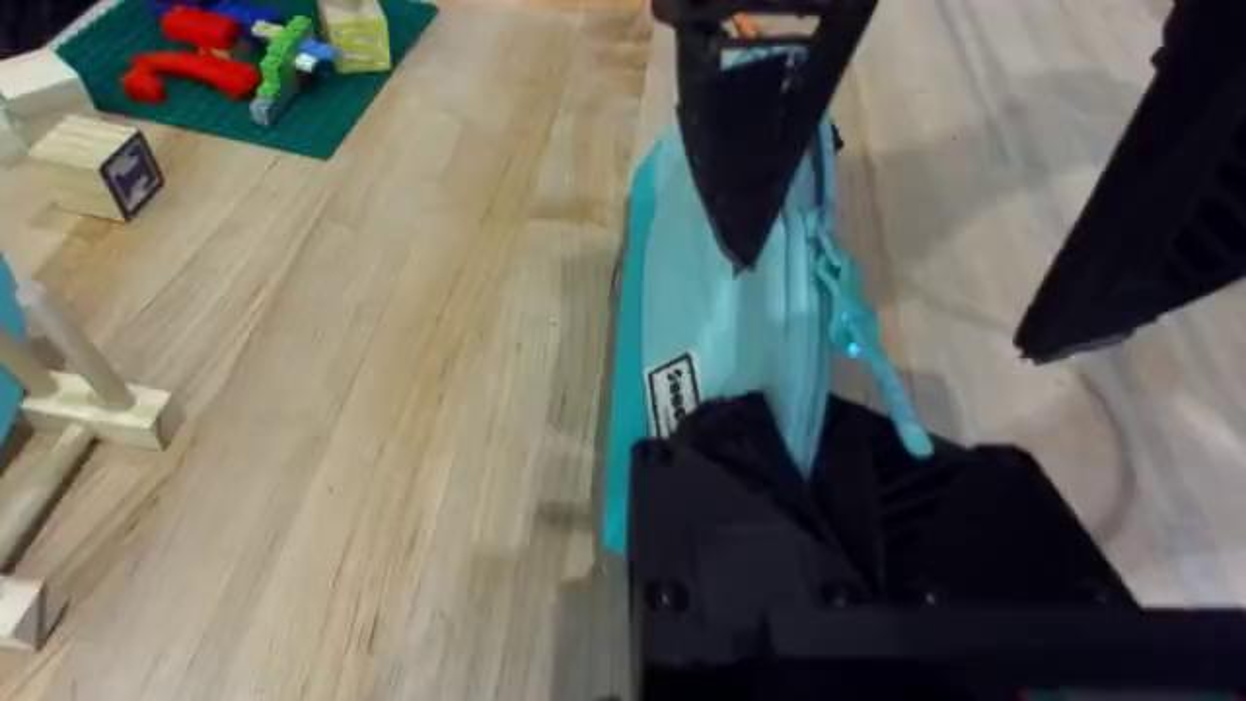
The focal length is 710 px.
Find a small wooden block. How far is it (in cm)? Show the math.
Location: (108, 166)
Endpoints: (60, 204), (135, 129)
Span in pixels = √((135 - 60)² + (204 - 129)²) = 106 px
Physical span ≈ 4.5 cm
Distance from the camera = focal length · physical span / span in pixels = 710 · 4.5 / 106 = 30.1 cm
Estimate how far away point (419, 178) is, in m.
0.349
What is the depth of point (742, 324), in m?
0.200
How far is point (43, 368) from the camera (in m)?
0.234
